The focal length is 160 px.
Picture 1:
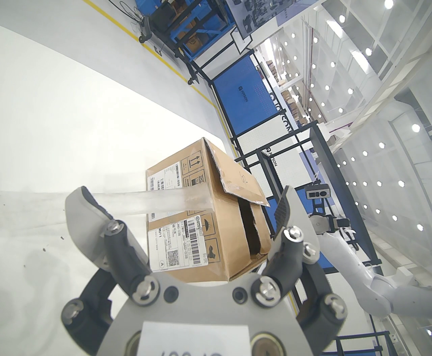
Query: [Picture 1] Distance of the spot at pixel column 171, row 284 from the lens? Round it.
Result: 0.06 meters
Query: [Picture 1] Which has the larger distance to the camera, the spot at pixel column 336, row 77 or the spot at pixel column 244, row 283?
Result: The spot at pixel column 336, row 77
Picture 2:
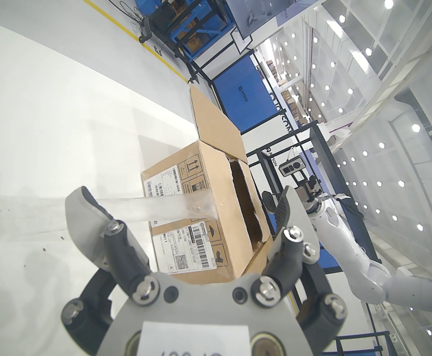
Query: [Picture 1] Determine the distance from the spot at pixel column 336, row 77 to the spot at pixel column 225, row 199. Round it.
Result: 6.05 meters
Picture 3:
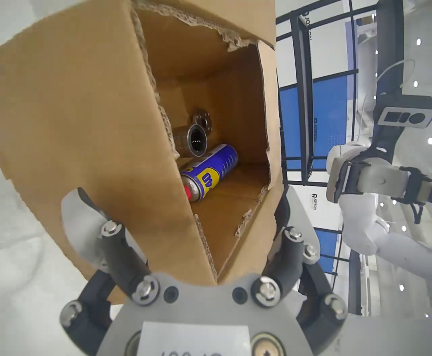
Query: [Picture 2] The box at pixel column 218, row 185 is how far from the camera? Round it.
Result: 0.29 meters
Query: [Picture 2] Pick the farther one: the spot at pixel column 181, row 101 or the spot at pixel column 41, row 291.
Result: The spot at pixel column 181, row 101
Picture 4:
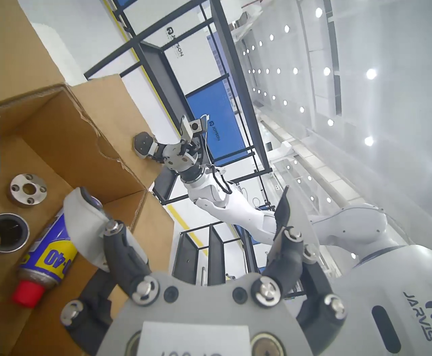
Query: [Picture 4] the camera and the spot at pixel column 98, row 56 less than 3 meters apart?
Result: Yes
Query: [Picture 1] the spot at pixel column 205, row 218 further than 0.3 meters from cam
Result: No
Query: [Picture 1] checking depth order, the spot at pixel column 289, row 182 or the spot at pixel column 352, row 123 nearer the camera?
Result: The spot at pixel column 289, row 182
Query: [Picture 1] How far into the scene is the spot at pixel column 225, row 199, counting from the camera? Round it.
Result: 0.27 meters
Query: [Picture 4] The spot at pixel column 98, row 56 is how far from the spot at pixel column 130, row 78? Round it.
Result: 0.55 meters
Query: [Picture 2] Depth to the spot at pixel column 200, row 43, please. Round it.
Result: 2.85 meters
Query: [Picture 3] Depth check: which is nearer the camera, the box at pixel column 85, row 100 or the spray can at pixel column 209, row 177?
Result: The box
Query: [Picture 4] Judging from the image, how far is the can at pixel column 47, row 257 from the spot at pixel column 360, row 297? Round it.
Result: 0.52 meters
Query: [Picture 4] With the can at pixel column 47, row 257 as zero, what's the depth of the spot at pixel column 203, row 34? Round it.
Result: 1.96 meters
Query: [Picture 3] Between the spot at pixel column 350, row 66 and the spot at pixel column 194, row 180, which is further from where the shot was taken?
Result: The spot at pixel column 350, row 66
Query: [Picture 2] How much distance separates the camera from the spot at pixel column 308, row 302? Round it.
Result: 0.07 meters
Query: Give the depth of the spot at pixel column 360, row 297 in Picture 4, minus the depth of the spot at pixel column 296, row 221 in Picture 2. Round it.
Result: 0.16 meters
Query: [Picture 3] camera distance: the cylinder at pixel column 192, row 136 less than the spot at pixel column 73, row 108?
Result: No
